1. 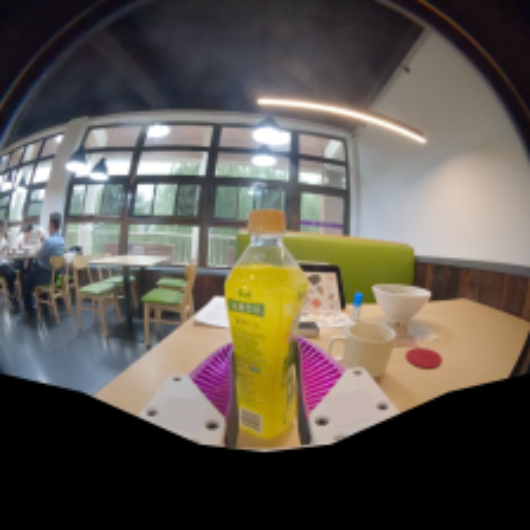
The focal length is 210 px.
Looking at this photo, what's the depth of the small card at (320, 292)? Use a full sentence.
The z-distance from the camera to the small card at (320, 292) is 0.70 metres.
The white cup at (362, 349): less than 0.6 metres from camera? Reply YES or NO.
YES
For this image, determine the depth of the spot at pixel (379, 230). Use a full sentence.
Seen from the camera, the spot at pixel (379, 230) lies at a depth of 2.33 metres.
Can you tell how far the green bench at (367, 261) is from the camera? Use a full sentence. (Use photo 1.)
The camera is separated from the green bench at (367, 261) by 1.30 metres.
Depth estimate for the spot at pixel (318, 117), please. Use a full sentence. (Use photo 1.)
The spot at pixel (318, 117) lies at roughly 2.66 metres from the camera.
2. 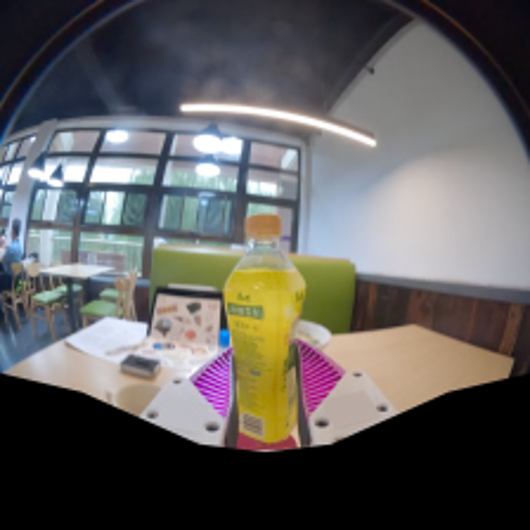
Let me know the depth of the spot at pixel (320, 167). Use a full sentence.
Seen from the camera, the spot at pixel (320, 167) lies at a depth of 2.64 metres.
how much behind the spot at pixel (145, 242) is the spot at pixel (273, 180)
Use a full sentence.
The additional distance from the camera to the spot at pixel (273, 180), beyond the spot at pixel (145, 242), is 0.56 metres.
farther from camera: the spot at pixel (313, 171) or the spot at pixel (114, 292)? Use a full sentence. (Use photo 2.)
Depth comparison of the spot at pixel (313, 171) and the spot at pixel (114, 292): the farther is the spot at pixel (313, 171).
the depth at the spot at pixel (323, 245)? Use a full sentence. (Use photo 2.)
The camera is separated from the spot at pixel (323, 245) by 2.49 metres.
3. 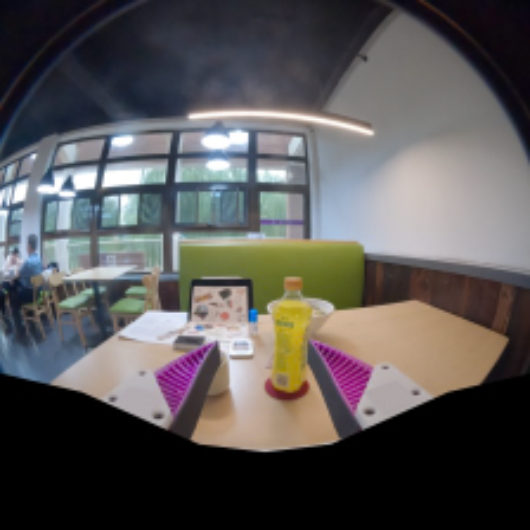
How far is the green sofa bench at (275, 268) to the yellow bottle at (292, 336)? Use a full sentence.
The yellow bottle at (292, 336) lies at a distance from the green sofa bench at (275, 268) of about 1.09 metres.
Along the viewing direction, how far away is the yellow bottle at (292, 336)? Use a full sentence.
The yellow bottle at (292, 336) has a depth from the camera of 0.30 metres.
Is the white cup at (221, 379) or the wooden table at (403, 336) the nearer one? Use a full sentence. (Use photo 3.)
Looking at the white cup at (221, 379) and the wooden table at (403, 336), what sits nearer the lens is the white cup.
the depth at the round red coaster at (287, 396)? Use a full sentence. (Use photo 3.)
The z-distance from the camera to the round red coaster at (287, 396) is 0.32 metres.
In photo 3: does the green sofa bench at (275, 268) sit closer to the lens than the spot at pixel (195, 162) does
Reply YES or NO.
YES
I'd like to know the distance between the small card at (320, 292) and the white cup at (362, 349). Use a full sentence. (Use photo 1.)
As the crow flies, the small card at (320, 292) to the white cup at (362, 349) is 0.45 metres.
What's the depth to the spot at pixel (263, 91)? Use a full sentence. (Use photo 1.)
The z-distance from the camera to the spot at pixel (263, 91) is 2.19 metres.
